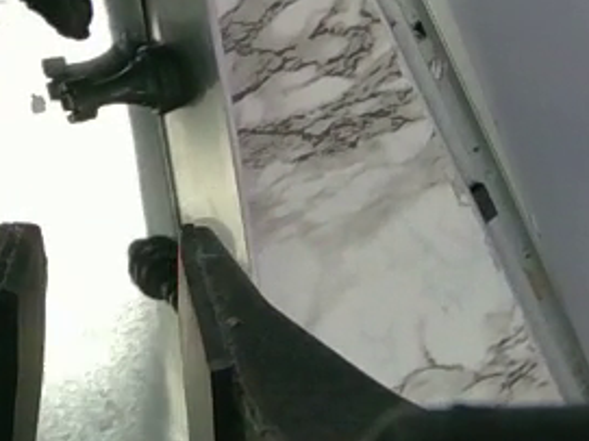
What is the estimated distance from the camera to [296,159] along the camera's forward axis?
0.272 m

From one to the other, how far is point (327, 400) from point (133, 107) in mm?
171

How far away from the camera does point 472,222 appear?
310 mm

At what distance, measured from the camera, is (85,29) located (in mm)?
213

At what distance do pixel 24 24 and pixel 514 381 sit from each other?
20.8cm

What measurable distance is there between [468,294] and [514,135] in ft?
0.230

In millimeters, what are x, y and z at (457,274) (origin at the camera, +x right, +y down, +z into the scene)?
(50, 16, 314)

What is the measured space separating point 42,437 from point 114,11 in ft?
0.390

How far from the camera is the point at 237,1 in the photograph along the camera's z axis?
0.813 feet

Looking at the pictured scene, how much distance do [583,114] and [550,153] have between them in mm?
32

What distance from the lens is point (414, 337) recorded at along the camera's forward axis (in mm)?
314

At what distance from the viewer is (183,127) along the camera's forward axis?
238 millimetres

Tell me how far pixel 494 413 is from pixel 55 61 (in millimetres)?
208

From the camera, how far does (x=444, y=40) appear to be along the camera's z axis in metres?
0.342

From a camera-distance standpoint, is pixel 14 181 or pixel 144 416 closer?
pixel 14 181

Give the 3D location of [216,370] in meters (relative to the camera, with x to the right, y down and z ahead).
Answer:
(-0.008, 0.014, 0.090)

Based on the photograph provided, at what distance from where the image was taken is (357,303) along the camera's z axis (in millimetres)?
299

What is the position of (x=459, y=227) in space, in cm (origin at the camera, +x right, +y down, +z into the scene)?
(5.0, 0.1, 30.8)

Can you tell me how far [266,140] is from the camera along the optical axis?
26.5 centimetres
